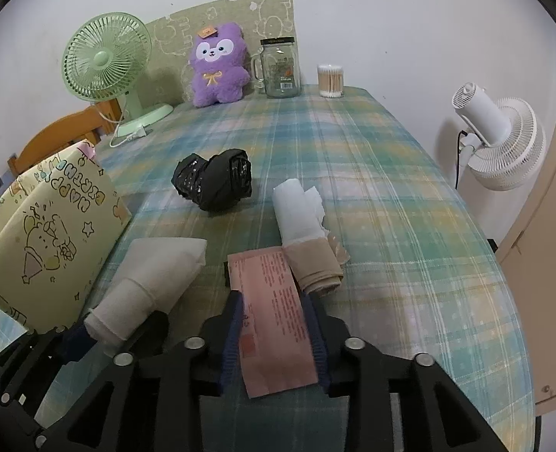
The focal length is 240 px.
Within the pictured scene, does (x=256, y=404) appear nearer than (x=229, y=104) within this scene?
Yes

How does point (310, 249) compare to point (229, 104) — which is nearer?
point (310, 249)

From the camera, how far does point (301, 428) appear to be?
84 millimetres

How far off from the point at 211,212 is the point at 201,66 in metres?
0.433

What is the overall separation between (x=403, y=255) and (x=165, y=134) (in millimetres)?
432

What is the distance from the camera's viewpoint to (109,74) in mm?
325

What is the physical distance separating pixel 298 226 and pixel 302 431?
124 millimetres

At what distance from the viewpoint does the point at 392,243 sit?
16.1 centimetres

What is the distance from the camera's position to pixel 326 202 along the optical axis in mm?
199

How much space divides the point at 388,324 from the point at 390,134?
0.914 feet

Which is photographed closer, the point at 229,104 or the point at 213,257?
the point at 213,257

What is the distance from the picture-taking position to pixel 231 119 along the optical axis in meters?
0.385

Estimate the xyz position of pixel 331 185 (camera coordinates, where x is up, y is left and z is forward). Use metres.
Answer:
(0.038, -0.050, 0.216)

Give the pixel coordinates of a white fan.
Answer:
[497,143]

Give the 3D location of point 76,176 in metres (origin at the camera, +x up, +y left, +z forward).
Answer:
(0.042, 0.160, 0.135)

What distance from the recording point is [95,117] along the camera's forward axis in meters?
0.545

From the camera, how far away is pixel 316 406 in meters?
0.093

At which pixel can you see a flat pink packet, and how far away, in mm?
(273, 312), 124 mm

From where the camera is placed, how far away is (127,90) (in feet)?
1.281
